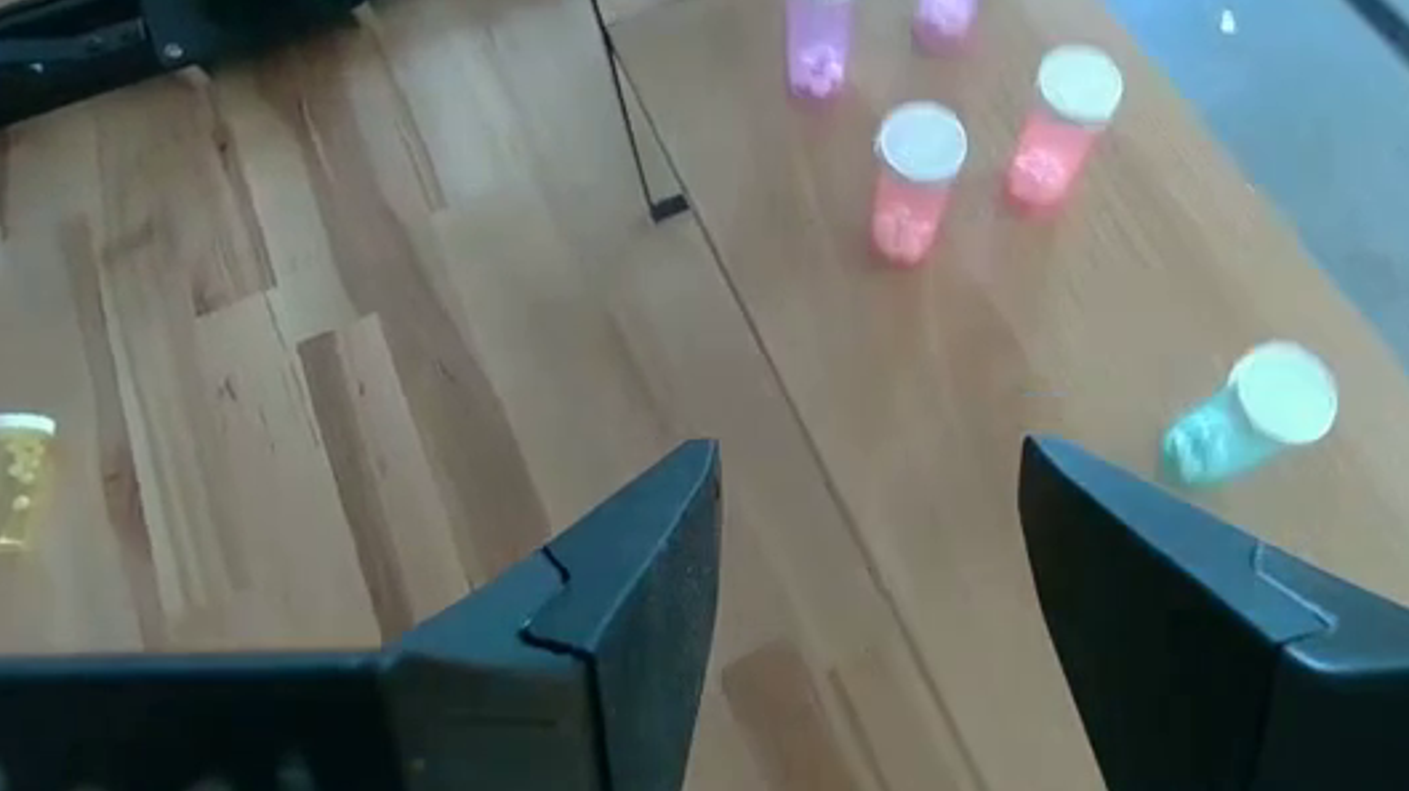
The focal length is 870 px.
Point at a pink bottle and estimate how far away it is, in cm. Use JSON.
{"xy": [1080, 81], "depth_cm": 27.2}
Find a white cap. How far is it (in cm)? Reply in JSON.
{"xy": [925, 139], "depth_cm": 26.3}
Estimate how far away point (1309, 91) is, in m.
1.585
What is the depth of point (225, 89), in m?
0.523
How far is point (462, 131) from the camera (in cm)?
51.3
